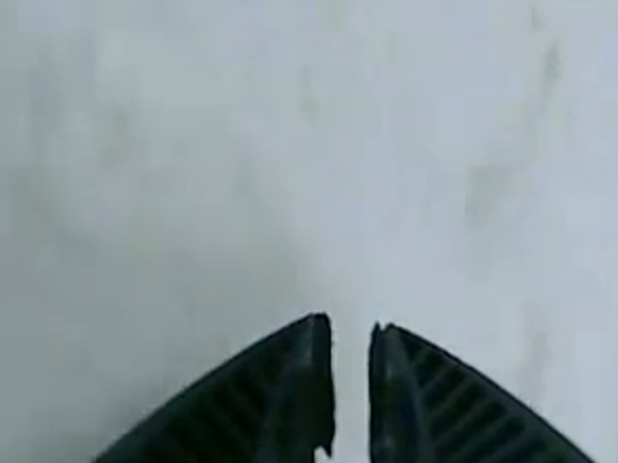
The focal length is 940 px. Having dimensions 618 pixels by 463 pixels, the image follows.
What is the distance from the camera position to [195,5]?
0.525ft

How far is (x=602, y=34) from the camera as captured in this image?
6.40 inches

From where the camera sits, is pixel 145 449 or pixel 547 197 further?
pixel 547 197

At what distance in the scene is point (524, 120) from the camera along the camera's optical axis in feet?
0.522

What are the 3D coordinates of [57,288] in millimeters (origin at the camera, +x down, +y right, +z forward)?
(9, -38, 152)

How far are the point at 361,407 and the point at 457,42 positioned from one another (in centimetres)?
6.4

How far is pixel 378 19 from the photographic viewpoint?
0.161 meters

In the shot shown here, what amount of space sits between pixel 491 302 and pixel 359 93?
0.136ft

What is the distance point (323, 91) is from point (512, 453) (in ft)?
0.251

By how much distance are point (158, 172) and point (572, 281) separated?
71 millimetres

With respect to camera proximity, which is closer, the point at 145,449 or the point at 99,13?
the point at 145,449

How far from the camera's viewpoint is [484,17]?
0.162 metres

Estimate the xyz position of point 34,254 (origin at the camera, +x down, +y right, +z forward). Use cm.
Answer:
(0.4, -4.2, 15.3)

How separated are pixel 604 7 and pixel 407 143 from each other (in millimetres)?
44

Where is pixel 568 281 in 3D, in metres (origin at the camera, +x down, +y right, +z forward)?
(0.008, 0.044, 0.155)

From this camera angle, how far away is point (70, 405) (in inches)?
5.88

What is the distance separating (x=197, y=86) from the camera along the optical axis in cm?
15.8

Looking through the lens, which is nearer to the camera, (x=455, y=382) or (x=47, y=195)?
(x=455, y=382)

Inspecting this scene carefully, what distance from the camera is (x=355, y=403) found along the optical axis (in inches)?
6.03

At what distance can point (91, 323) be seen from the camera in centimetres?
15.1

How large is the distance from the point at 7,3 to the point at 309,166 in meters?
0.054
